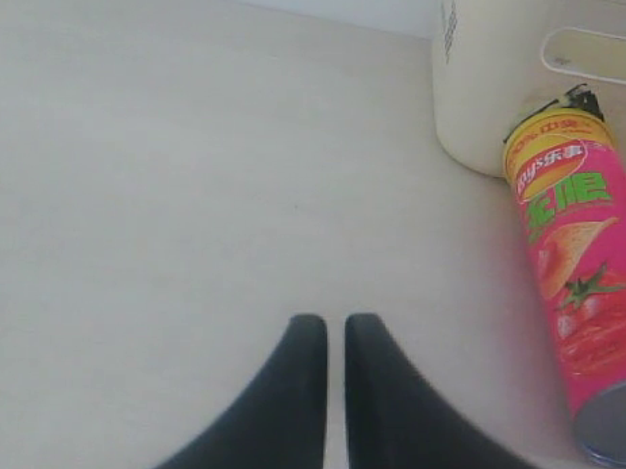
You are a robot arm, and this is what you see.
Would you say the spot at pixel (569, 399) lies more than 0.1 m from where the camera is?
Options: Yes | No

Yes

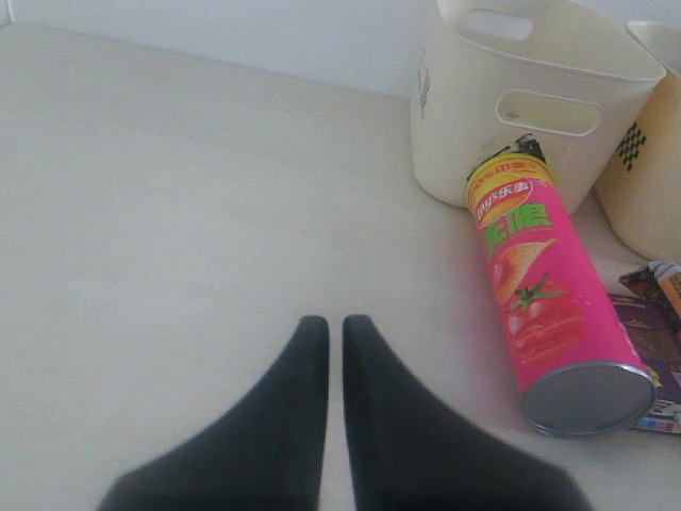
Would you say the spot at pixel (77, 181) lies more than 0.2 m from where the camera is?
Options: Yes | No

Yes

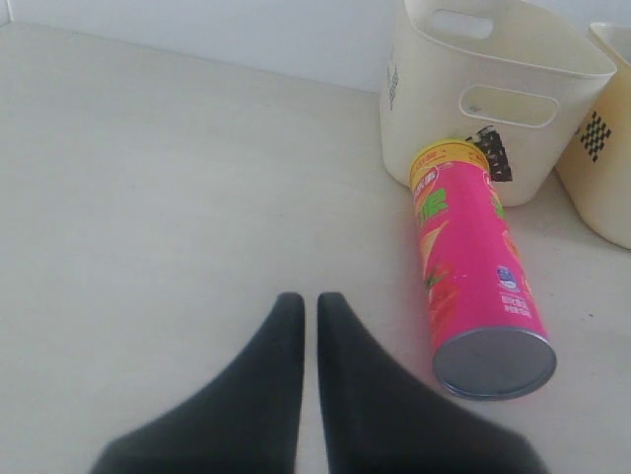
Would you say the spot at pixel (458, 288) lies more than 0.5 m from where the camera is?
Options: Yes | No

No

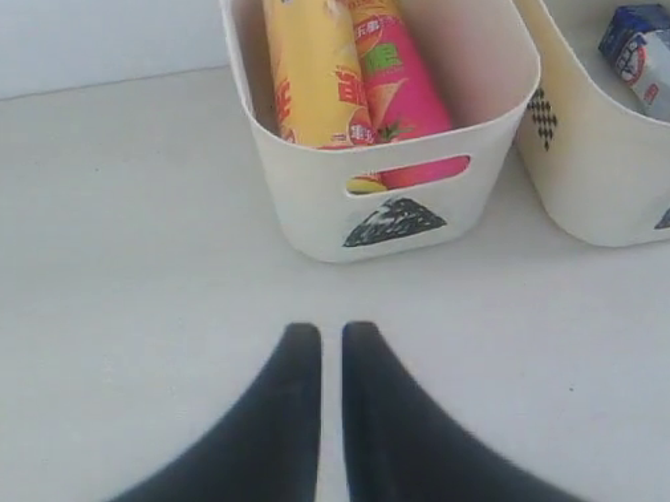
Would you say the spot at pixel (454, 13) lies more than 0.96 m from where the camera is?
Options: Yes | No

No

